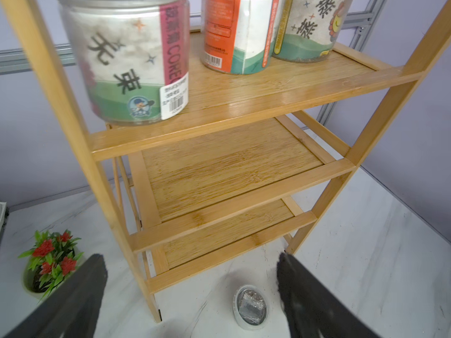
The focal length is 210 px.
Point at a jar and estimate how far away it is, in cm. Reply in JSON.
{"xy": [124, 3], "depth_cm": 10.8}
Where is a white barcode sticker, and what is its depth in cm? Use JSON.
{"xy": [174, 92], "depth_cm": 15.2}
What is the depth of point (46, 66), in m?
0.098
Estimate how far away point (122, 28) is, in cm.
11.5
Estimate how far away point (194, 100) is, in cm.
19.0
